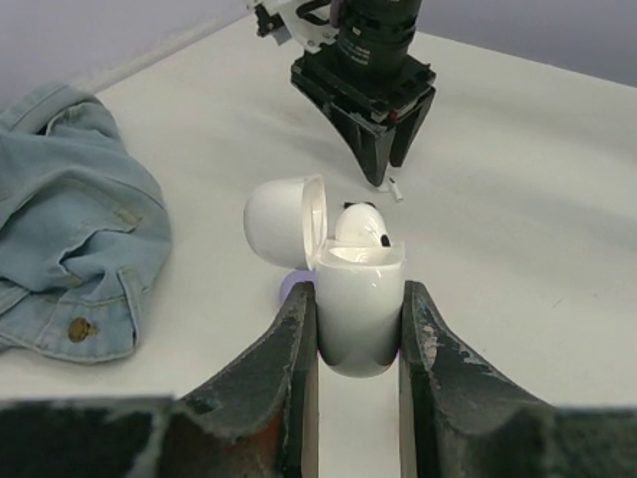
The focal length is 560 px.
1. The spot at pixel x=535, y=336 to the white charging case at pixel x=359, y=326, how far?
1) 178 mm 2) 581 mm 3) 322 mm 4) 1050 mm
3
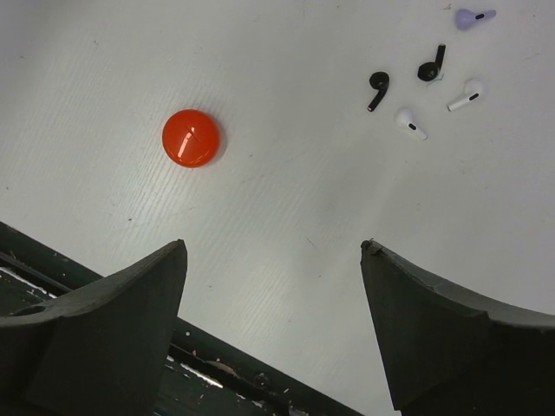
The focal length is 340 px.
2. The spot at pixel x=505, y=298 to the red round case at pixel x=191, y=138, how far?
1) 699 mm 2) 151 mm 3) 325 mm
3
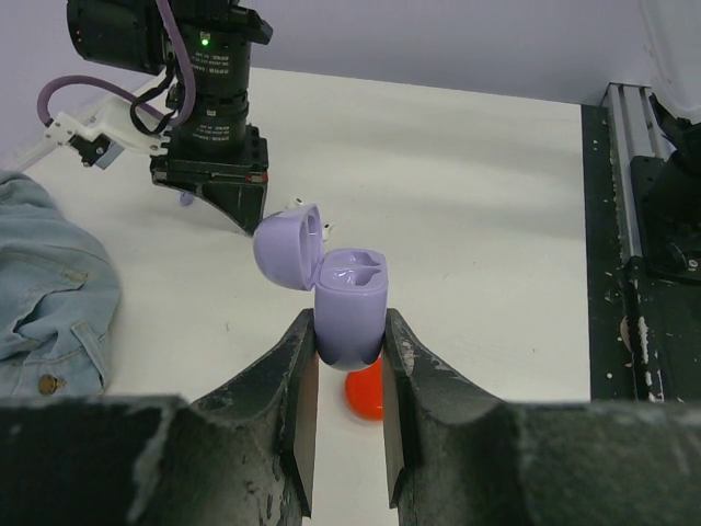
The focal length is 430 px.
3. The spot at pixel x=392, y=201 to the lilac charging case at pixel x=353, y=298, how far?
1) 244 mm 2) 397 mm 3) 644 mm 4) 150 mm
2
